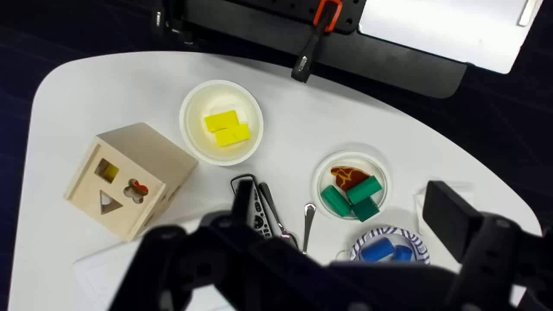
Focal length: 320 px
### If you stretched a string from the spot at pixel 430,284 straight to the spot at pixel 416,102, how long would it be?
1.48 m

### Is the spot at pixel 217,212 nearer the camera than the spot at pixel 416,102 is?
yes

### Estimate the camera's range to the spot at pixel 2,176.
1.67 m

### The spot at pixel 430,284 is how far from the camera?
0.09 m

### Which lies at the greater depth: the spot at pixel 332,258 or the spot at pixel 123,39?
the spot at pixel 123,39

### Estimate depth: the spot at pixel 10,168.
1.65 m

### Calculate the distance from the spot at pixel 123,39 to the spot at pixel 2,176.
1.01 m

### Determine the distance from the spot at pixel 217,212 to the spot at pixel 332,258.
0.26 m

